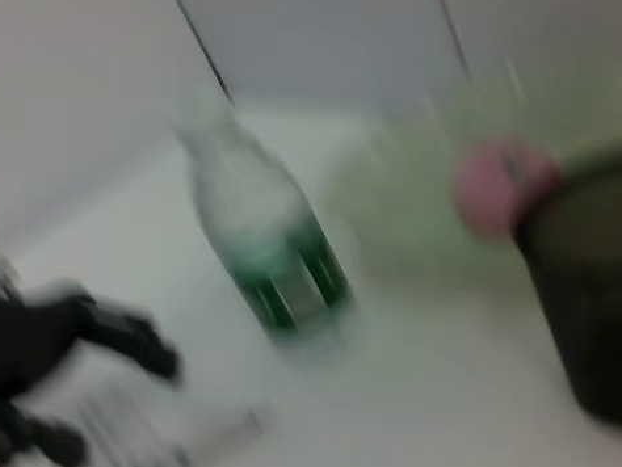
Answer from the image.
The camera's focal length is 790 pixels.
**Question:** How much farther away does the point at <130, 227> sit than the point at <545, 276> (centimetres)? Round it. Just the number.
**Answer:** 53

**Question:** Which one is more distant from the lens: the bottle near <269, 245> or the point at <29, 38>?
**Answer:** point at <29, 38>

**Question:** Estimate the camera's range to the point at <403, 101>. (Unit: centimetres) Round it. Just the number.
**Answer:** 71

